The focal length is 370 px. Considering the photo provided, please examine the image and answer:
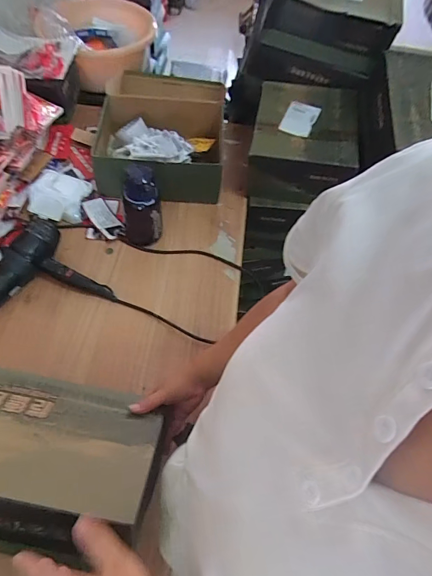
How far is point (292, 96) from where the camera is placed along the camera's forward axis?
41.38 inches

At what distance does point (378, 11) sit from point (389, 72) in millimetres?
243

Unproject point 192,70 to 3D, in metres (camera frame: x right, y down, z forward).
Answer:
(-0.150, -1.271, 2.214)

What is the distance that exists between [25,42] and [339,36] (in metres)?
0.86

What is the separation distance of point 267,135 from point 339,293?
2.603ft

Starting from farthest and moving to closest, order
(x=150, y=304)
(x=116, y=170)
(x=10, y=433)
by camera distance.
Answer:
1. (x=116, y=170)
2. (x=150, y=304)
3. (x=10, y=433)

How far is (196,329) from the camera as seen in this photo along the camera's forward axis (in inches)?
30.59

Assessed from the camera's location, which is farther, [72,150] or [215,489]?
[72,150]

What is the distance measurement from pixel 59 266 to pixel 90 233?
0.16m

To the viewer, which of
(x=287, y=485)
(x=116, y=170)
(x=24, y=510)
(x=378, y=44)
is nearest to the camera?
(x=287, y=485)

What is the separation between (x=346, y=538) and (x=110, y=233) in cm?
84.7

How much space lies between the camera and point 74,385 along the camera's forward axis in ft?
1.87

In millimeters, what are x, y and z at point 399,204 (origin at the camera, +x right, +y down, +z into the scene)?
(115, -52, 245)

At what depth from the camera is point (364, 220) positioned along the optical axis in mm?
254

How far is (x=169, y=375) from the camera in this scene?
71.1cm

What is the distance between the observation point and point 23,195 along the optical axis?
35.38 inches

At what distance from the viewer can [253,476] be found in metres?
0.23

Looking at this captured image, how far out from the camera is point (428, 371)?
0.561 feet

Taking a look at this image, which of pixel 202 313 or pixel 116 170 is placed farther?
pixel 116 170

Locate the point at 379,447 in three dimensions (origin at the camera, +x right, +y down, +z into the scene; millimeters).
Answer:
(76, 75, 175)

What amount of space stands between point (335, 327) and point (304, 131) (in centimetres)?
85.7

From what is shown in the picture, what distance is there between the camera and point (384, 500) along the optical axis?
16.8 cm

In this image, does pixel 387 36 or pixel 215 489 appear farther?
pixel 387 36
